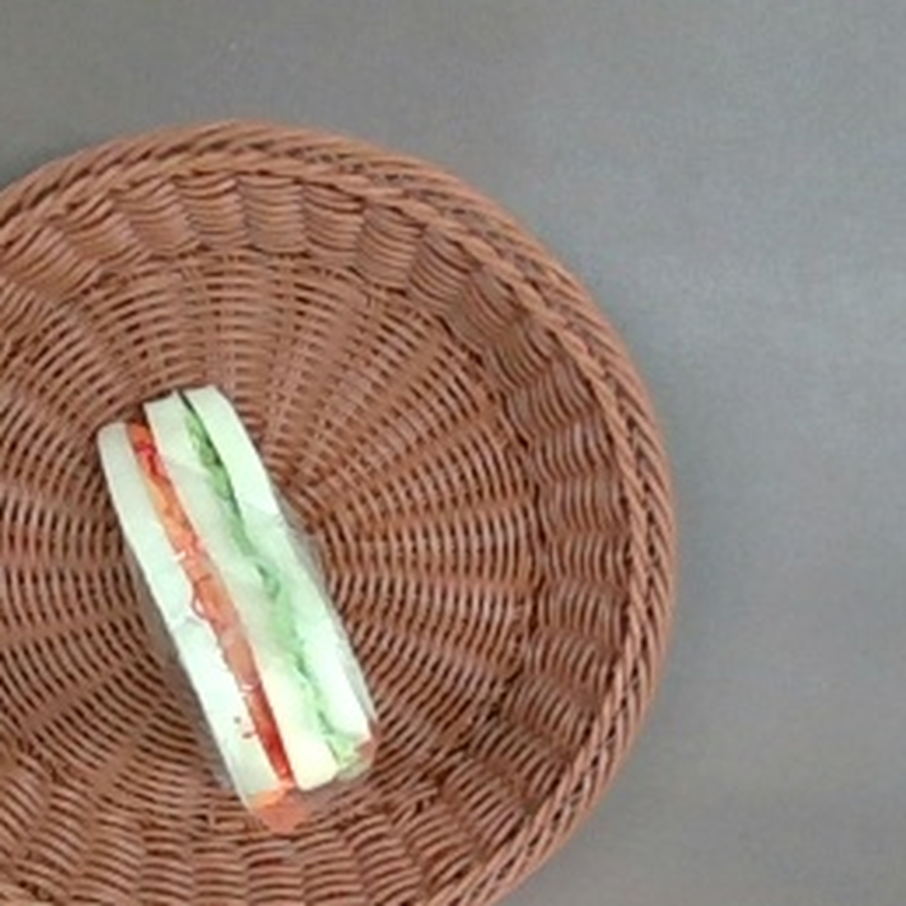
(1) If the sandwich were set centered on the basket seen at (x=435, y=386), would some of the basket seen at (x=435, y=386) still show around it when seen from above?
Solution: yes
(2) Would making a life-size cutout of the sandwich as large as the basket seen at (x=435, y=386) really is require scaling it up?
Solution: yes
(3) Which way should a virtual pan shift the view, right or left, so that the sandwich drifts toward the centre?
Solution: left
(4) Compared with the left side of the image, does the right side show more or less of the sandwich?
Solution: less
